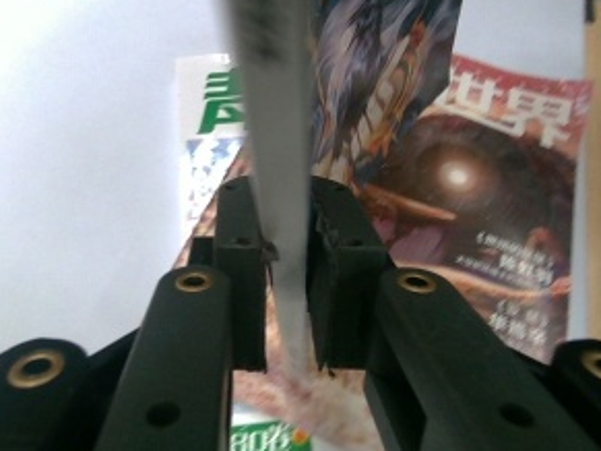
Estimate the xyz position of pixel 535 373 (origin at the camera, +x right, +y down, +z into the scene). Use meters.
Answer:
(0.034, 0.022, 0.070)

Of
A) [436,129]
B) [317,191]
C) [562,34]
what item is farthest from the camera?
[562,34]

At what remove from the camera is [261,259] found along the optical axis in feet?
0.274

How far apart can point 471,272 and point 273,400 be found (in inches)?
4.64

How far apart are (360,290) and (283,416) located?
0.131 meters

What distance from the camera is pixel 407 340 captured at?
67mm

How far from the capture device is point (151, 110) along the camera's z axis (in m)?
0.294

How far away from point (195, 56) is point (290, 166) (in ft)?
0.809

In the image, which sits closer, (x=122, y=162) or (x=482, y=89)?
(x=122, y=162)

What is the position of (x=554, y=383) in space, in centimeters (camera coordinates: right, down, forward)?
(3.4, 2.2, 6.5)

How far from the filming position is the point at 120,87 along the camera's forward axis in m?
0.300

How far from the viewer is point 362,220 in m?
0.095

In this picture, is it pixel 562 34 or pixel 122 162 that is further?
pixel 562 34

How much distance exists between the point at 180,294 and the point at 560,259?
9.19 inches

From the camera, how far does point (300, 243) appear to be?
0.092 metres

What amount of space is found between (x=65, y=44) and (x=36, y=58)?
2.4 centimetres

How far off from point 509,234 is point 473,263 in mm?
29

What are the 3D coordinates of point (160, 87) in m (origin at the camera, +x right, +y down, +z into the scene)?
(-0.099, -0.097, 0.304)

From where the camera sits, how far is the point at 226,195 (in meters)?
0.103

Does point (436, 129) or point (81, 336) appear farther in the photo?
point (436, 129)

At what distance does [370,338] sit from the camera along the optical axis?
0.279 feet

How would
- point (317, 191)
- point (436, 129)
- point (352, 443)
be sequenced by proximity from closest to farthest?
point (317, 191) < point (352, 443) < point (436, 129)

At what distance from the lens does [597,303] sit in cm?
28.3
